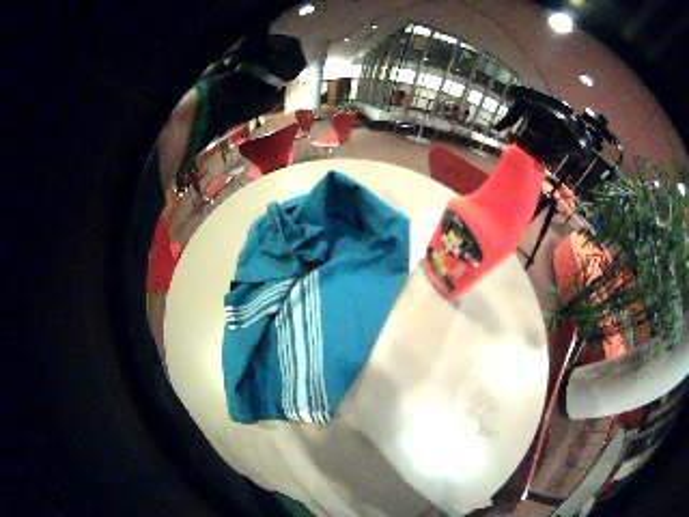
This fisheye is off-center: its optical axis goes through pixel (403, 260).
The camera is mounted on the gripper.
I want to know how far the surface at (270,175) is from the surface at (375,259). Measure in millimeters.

Approx. 549 mm

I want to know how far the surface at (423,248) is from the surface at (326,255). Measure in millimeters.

Approx. 171 mm

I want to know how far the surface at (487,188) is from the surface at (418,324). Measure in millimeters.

Approx. 204 mm

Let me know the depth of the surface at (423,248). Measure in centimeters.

Approx. 32.6 cm

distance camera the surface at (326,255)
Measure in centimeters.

Approx. 25.9 cm

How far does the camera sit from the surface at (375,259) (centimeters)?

Approx. 27.3 cm

